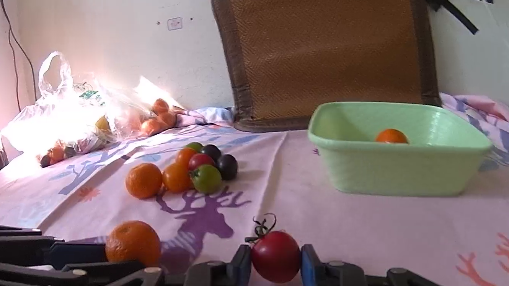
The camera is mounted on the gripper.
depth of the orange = 27 cm
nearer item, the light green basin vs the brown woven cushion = the light green basin
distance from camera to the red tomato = 13 cm
